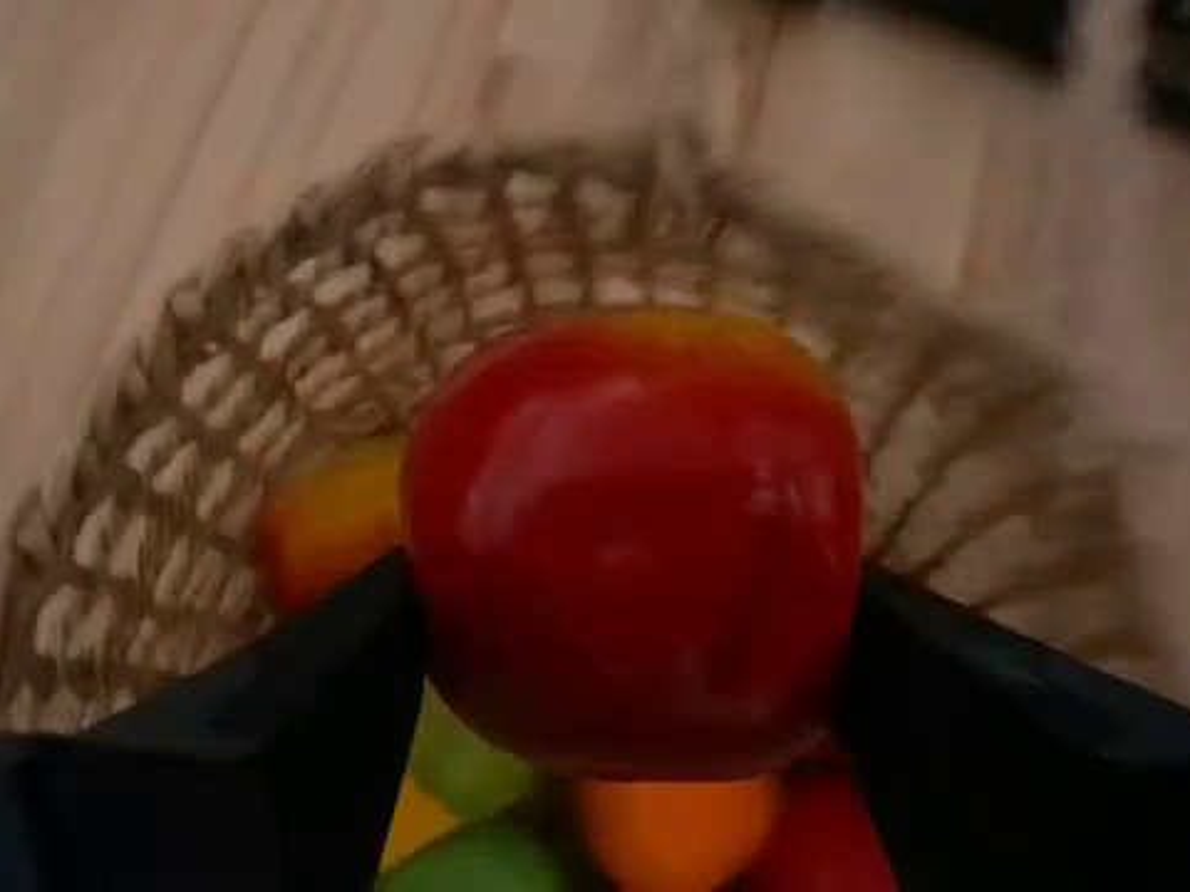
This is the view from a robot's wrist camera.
### Planning a pinch grasp on the red apple at (625,536): how wide is it? Use mm.
50 millimeters

